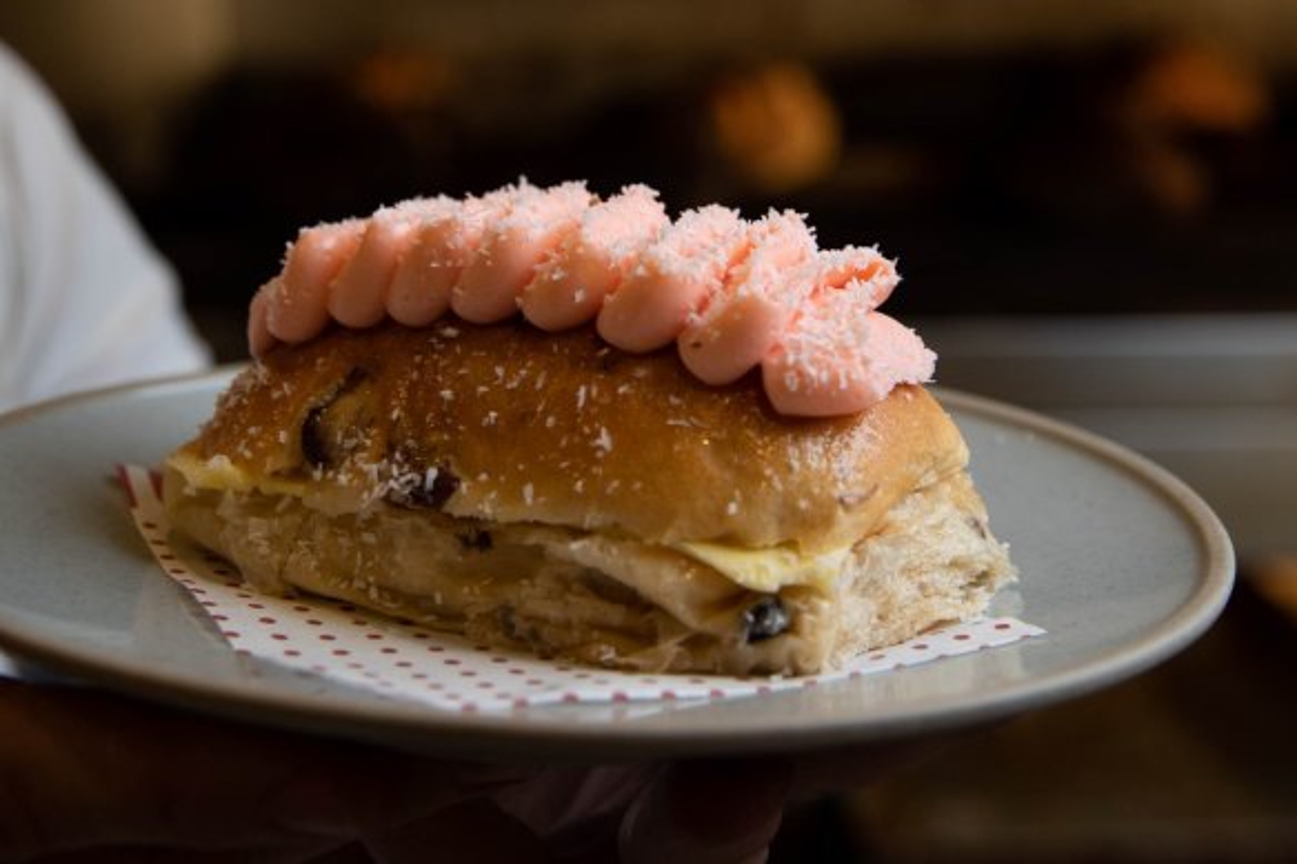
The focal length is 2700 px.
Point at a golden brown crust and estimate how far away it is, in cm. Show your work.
Pixel: (567, 440)
Endpoints: (220, 400), (960, 467)
Span in pixels = √((960 − 220)² + (467 − 400)²) = 743 px
True span ≈ 12.1 cm
Depth = focal length × true span / span in pixels = 2700 × 12.1 / 743 = 44.0 cm
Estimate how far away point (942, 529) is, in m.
0.452
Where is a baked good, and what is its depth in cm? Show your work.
Pixel: (585, 496)
Endpoints: (178, 449), (1004, 549)
Span in pixels = √((1004 − 178)² + (549 − 449)²) = 832 px
True span ≈ 13.6 cm
Depth = focal length × true span / span in pixels = 2700 × 13.6 / 832 = 44.1 cm
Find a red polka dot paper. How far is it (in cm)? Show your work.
Pixel: (460, 660)
Endpoints: (167, 574), (1040, 634)
Span in pixels = √((1040 − 167)² + (634 − 574)²) = 875 px
True span ≈ 13.6 cm
Depth = focal length × true span / span in pixels = 2700 × 13.6 / 875 = 42.0 cm
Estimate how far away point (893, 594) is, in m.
0.436
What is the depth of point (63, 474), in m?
0.482
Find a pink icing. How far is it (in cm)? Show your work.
Pixel: (616, 287)
Endpoints: (289, 247), (929, 354)
Span in pixels = √((929 − 289)² + (354 − 247)²) = 649 px
True span ≈ 10.8 cm
Depth = focal length × true span / span in pixels = 2700 × 10.8 / 649 = 44.9 cm
